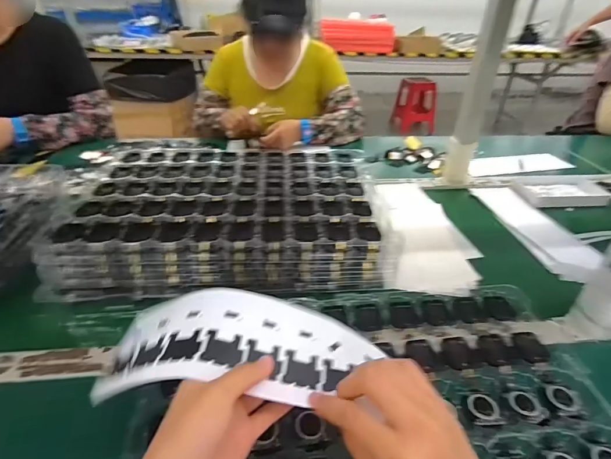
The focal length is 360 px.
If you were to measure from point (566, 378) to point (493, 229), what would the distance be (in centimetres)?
35.7

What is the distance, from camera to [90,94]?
1016 millimetres

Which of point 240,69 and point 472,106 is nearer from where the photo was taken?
point 472,106

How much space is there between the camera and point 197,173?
66.2cm

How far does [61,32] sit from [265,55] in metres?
0.595

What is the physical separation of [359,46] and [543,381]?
270.2cm

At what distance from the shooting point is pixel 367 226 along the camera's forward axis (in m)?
0.537

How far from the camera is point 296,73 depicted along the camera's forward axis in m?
1.046

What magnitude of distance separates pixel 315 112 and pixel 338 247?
0.711 meters

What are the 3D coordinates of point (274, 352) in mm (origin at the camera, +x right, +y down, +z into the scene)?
(-25, 101, 297)

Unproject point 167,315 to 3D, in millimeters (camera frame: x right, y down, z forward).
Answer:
(-122, 76, 320)

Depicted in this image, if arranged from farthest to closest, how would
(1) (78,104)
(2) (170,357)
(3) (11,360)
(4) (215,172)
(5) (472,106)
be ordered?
(1) (78,104) → (5) (472,106) → (4) (215,172) → (3) (11,360) → (2) (170,357)

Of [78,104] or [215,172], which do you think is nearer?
[215,172]

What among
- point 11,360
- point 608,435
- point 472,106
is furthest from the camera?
point 472,106

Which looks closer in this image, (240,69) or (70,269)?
(70,269)

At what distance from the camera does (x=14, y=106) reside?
1.028 metres

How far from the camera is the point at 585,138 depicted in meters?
1.380

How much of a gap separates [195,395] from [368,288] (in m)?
0.355

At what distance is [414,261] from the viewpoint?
0.607m

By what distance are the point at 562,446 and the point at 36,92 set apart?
1388mm

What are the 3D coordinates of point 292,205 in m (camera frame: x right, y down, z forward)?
(-0.020, -0.039, 0.589)

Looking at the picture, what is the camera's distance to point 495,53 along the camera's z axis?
27.31 inches

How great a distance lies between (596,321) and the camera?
1.546ft
